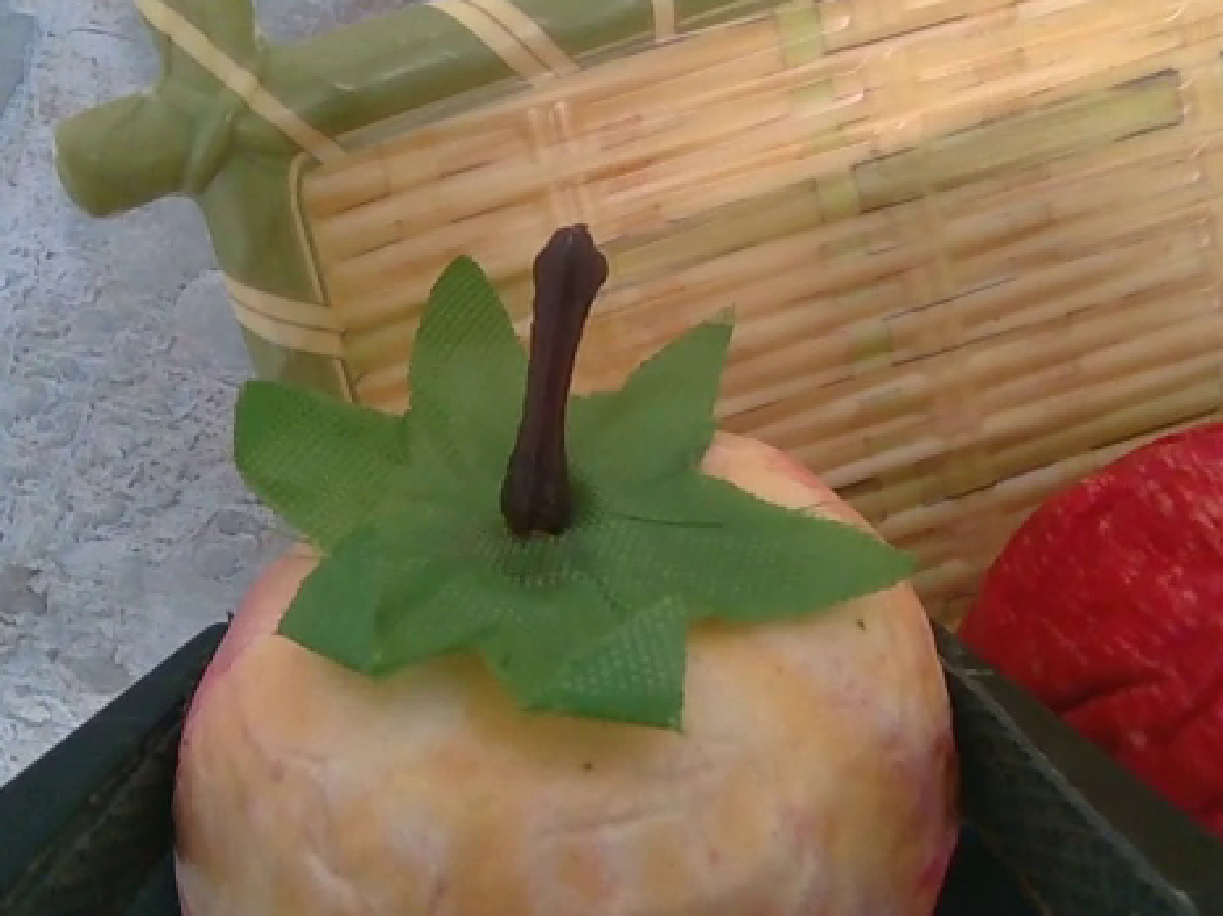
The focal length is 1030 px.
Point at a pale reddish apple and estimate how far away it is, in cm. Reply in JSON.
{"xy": [405, 809], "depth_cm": 6.1}
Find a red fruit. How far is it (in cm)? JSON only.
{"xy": [1198, 604], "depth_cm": 7.2}
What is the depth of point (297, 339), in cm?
9.2
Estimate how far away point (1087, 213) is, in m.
0.112
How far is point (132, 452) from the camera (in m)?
0.116
